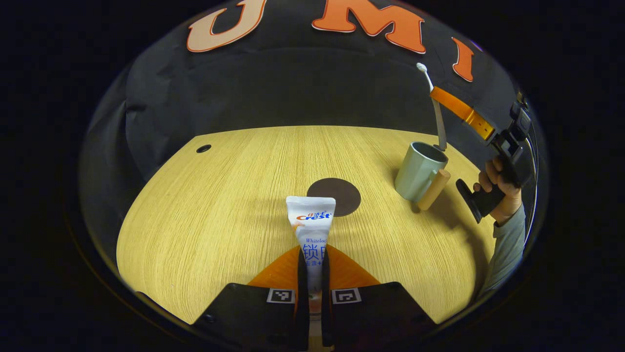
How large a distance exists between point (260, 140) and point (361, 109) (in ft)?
1.296

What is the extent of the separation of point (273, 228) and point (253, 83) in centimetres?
51.1

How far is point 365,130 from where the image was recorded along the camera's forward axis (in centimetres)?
54.5

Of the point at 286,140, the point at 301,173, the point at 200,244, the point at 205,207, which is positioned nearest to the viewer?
the point at 200,244

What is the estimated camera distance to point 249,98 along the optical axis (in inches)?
17.98

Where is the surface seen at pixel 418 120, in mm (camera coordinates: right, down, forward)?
(479, -310, 539)

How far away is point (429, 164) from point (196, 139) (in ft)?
2.597

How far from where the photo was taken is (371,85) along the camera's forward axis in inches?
17.36

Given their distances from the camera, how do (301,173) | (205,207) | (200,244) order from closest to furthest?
(200,244)
(205,207)
(301,173)

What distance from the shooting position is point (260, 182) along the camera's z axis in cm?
31.0

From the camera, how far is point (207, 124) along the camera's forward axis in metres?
0.515

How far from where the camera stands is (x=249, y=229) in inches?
8.82

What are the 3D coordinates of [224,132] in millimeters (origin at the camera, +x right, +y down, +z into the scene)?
(-366, -227, 546)

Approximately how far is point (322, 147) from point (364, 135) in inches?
7.65

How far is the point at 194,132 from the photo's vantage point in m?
0.524

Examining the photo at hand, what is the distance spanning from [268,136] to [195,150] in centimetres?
28.1

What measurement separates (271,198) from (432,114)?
77.4cm

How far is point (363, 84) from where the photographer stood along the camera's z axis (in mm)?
439

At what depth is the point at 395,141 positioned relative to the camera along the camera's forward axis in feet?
1.585

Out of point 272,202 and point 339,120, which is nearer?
point 272,202

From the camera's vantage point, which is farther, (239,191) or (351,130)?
(351,130)

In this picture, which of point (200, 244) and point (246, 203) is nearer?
point (200, 244)

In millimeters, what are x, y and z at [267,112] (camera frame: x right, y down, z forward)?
(-168, -288, 518)
